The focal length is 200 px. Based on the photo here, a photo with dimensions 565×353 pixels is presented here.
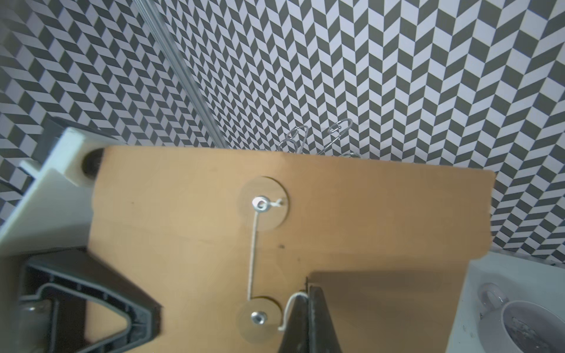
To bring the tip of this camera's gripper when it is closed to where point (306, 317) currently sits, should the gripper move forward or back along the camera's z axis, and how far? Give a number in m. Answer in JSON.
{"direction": "back", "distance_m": 0.020}

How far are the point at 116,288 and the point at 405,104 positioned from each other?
0.457m

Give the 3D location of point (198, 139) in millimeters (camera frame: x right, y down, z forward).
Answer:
(-343, -146, 706)

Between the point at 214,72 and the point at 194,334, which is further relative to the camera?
the point at 214,72

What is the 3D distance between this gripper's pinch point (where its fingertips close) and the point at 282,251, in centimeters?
2.2

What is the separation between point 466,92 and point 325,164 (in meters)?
0.374

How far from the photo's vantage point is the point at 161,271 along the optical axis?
4.29 inches

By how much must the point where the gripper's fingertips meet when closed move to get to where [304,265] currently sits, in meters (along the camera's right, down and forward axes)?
(0.000, -0.013, 0.003)

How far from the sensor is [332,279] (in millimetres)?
97

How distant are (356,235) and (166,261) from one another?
0.338 ft

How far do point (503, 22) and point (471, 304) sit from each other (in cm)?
47.4

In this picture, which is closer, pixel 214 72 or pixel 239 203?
pixel 239 203

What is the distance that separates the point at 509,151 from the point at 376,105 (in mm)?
234

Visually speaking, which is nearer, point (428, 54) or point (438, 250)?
point (438, 250)

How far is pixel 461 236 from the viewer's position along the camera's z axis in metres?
0.095

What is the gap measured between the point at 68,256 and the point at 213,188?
0.313ft

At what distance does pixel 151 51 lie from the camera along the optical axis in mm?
549

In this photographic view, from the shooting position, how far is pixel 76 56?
0.434 meters

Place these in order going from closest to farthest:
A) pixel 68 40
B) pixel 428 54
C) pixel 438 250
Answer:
pixel 438 250
pixel 428 54
pixel 68 40

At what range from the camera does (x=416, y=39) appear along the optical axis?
1.033 feet

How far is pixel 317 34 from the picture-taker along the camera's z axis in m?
0.381

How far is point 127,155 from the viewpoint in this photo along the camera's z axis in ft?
0.372

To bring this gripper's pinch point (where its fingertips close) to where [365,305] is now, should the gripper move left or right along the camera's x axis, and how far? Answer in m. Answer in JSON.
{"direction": "right", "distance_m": 0.031}

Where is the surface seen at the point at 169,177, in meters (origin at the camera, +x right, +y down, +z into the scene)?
(-0.068, -0.003, 0.107)

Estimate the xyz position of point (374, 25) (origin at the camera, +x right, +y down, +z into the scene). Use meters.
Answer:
(0.134, -0.247, 0.331)

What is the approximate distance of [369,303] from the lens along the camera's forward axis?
98mm

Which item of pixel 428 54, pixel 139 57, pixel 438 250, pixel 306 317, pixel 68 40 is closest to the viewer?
pixel 306 317
